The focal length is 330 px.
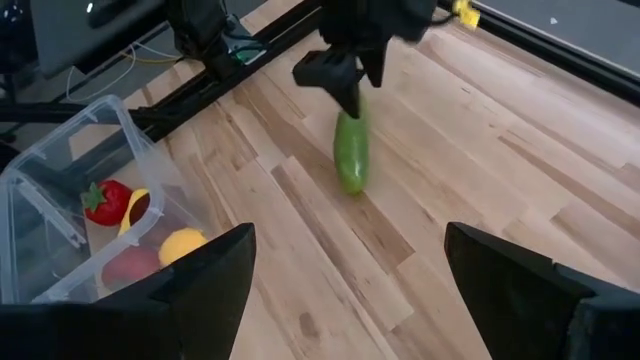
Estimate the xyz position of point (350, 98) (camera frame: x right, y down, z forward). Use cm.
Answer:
(2.6, -8.7, 34.5)

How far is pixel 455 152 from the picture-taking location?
42.8 cm

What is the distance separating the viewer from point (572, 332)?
0.06 m

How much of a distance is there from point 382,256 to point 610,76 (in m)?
0.36

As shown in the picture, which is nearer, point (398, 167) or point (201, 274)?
point (201, 274)

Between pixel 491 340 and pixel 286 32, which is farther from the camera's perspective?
pixel 286 32

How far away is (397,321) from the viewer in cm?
35.3

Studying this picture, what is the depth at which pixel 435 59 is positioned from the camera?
0.51 metres

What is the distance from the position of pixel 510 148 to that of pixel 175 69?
0.67m

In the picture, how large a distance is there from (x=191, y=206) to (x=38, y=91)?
3.06m

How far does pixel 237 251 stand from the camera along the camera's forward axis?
0.288 feet

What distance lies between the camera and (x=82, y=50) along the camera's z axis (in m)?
0.75

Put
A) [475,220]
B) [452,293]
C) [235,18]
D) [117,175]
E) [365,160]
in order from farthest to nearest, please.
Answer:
[235,18] → [117,175] → [365,160] → [475,220] → [452,293]

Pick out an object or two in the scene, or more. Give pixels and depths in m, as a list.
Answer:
- cucumber (349, 155): 0.418 m

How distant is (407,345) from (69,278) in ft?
1.14

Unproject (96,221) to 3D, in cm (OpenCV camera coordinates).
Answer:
(-35.0, 6.2, 49.0)

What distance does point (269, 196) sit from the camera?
480mm

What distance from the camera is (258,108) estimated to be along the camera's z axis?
0.58m
